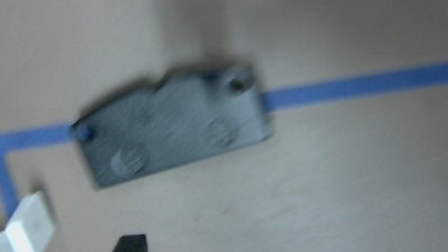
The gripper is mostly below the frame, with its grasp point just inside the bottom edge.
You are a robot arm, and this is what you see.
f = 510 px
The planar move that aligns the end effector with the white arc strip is 13.0 centimeters left and 4.2 centimeters down.
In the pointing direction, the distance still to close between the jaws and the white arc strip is 7.8 centimeters.
